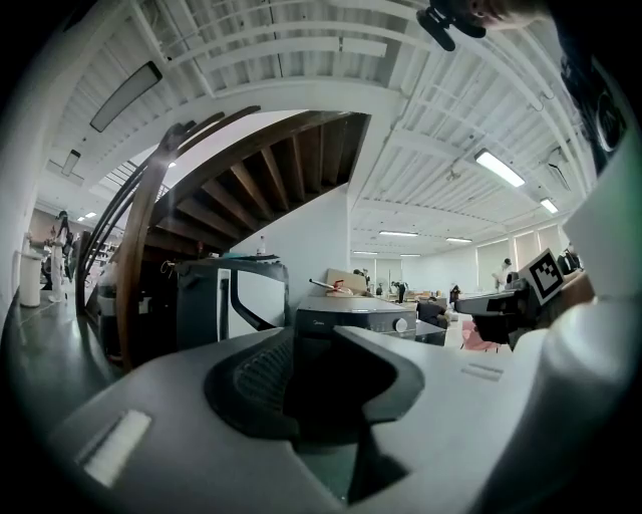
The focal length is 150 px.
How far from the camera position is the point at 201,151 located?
37.60 inches

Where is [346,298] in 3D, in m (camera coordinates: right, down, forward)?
(0.213, 0.338, 1.108)

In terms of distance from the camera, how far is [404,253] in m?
5.177

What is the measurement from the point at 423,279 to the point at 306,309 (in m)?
6.354

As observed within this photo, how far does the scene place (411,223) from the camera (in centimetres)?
394.4

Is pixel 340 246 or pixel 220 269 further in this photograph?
pixel 340 246

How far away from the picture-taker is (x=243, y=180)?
1212 millimetres

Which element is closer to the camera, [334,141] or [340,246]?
[334,141]

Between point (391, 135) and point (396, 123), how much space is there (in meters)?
0.137

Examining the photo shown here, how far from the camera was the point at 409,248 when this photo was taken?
5.120m

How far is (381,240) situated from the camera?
15.961 feet

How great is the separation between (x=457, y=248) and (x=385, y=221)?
450.1cm

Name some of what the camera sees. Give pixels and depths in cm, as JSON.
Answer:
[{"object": "dark grey box-shaped washing machine", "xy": [366, 318], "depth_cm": 64.3}, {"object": "brown wooden staircase", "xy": [250, 161], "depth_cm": 114.5}]

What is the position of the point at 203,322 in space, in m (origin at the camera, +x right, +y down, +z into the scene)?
(-0.651, 0.389, 0.692)

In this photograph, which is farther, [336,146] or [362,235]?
[362,235]

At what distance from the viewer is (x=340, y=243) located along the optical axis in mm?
2312

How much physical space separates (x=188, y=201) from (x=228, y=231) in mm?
745

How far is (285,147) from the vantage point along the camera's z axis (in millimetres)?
1192
